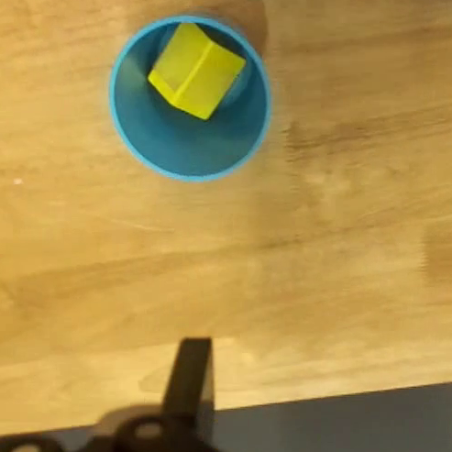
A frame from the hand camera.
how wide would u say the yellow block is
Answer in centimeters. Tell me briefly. 4.0 centimeters, roughly.
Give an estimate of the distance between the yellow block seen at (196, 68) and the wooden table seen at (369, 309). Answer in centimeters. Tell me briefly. Roughly 20.8 centimeters.
